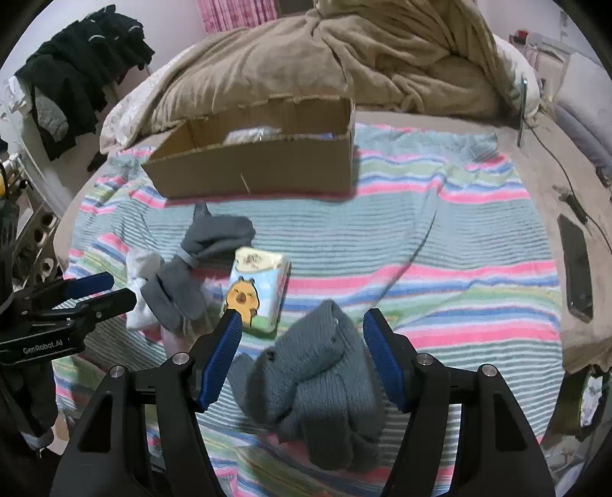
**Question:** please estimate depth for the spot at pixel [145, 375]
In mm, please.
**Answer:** 65 millimeters, roughly.

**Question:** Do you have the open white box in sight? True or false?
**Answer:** False.

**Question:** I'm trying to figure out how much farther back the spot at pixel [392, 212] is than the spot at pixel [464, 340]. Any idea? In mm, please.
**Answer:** Around 84 millimeters, I think.

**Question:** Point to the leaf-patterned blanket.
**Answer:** This image doesn't seem to have a leaf-patterned blanket in it.

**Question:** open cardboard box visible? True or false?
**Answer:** True.

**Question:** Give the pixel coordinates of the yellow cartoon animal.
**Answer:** [251, 291]

